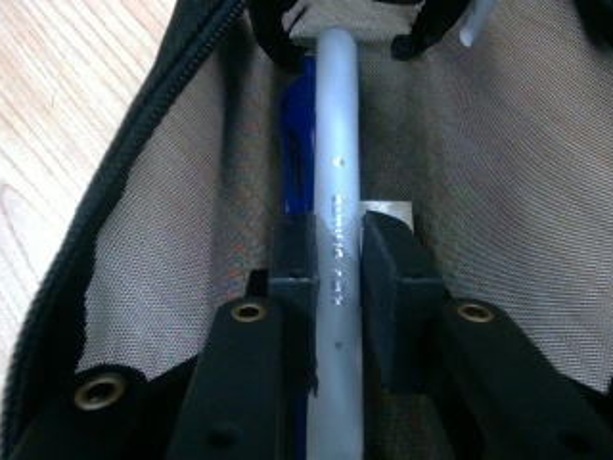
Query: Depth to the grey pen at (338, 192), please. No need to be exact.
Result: Estimated at 10 centimeters.
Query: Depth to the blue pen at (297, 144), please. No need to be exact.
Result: Estimated at 12 centimeters.
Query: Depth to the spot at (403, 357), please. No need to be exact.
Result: Estimated at 8 centimeters.
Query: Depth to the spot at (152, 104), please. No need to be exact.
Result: Estimated at 5 centimeters.
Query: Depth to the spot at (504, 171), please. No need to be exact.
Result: Estimated at 14 centimeters.
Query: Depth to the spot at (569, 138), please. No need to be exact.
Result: Estimated at 14 centimeters.
